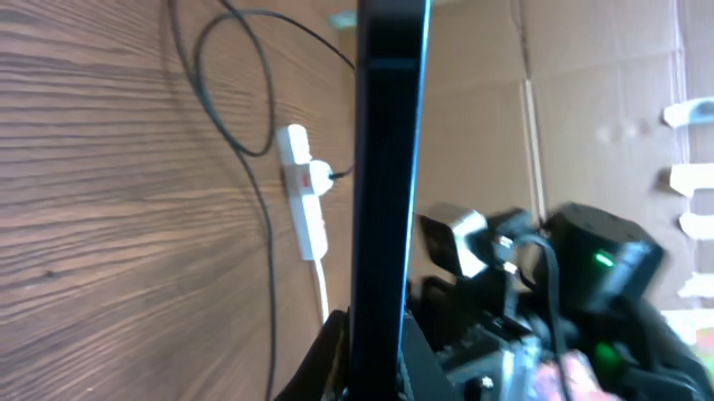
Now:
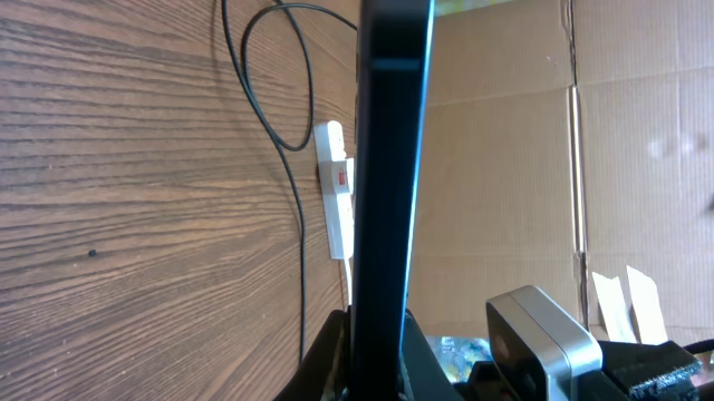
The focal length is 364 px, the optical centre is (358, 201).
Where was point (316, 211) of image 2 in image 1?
[282, 214]
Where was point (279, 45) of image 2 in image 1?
[234, 52]
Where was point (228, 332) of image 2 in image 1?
[198, 340]
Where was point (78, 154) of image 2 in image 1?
[27, 176]
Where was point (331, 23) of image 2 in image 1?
[289, 27]
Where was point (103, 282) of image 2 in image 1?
[62, 301]
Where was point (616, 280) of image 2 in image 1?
hidden
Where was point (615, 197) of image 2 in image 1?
[571, 183]
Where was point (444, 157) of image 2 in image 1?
hidden
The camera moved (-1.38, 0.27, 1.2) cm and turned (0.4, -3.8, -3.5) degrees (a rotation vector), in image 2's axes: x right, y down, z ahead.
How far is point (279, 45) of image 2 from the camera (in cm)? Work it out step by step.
Same point in image 1: (234, 52)
Lens distortion: small
Corrected for the turn = (234, 52) rotated by (-0.4, 3.8, 3.5) degrees = (270, 51)
Parallax in x = 270 - 279 = -9 px, too small to triangulate
Depth ~ 44.4 cm
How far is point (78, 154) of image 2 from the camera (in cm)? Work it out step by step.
Same point in image 1: (27, 176)
Lens distortion: small
Corrected for the turn = (27, 176) rotated by (-0.4, 3.8, 3.5) degrees = (71, 162)
Parallax in y = 162 - 154 = 8 px, too small to triangulate
Depth ~ 21.0 cm
